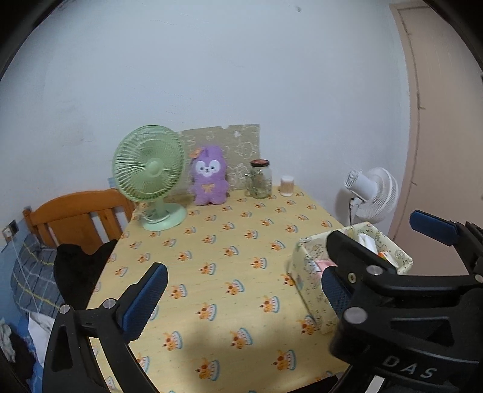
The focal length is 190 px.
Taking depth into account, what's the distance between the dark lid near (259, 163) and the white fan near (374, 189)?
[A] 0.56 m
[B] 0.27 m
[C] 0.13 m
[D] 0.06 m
A

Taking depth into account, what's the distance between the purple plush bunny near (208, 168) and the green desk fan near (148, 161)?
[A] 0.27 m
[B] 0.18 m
A

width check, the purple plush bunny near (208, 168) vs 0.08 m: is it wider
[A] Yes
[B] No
A

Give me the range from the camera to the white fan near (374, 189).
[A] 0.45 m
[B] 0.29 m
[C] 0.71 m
C

